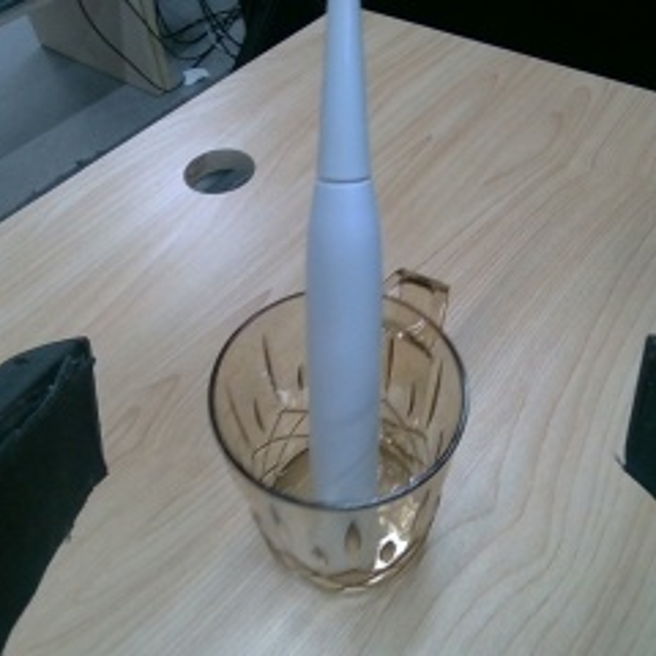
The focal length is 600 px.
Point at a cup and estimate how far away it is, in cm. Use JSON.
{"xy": [348, 545], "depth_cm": 17.8}
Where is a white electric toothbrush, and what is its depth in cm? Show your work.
Location: (343, 239)
Edges: (307, 252), (381, 252)
Apparent size = 381 - 307 = 74 px
Actual size ≈ 2.1 cm
Depth = focal length * actual size / apparent size = 600 * 2.1 / 74 = 17.0 cm
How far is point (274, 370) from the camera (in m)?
0.220
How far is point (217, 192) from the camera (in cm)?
39.6
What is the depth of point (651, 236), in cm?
33.9
